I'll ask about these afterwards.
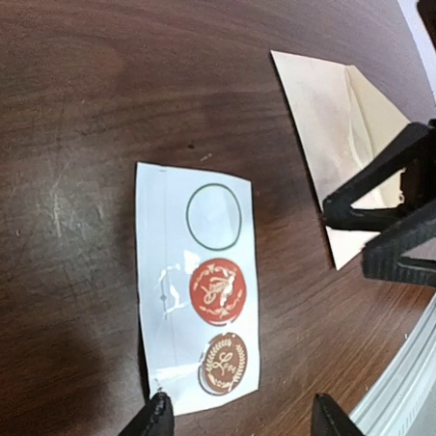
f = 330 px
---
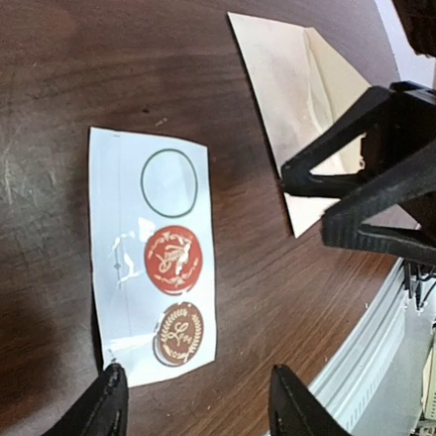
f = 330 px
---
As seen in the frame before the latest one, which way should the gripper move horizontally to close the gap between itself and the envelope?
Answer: Right.
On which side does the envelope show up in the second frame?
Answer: Right.
